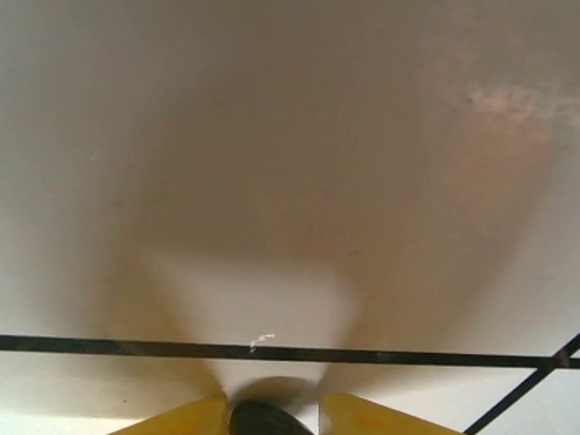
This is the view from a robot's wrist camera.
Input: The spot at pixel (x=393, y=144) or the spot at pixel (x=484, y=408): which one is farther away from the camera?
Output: Probably the spot at pixel (x=484, y=408).
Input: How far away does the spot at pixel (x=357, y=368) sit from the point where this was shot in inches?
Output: Looks like 4 inches.
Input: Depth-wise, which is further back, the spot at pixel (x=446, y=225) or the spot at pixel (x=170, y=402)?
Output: The spot at pixel (x=170, y=402) is farther.
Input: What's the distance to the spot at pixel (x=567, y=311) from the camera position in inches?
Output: The spot at pixel (x=567, y=311) sits about 3 inches away.
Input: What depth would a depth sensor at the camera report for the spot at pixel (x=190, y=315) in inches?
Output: The camera is 3 inches from the spot at pixel (x=190, y=315).
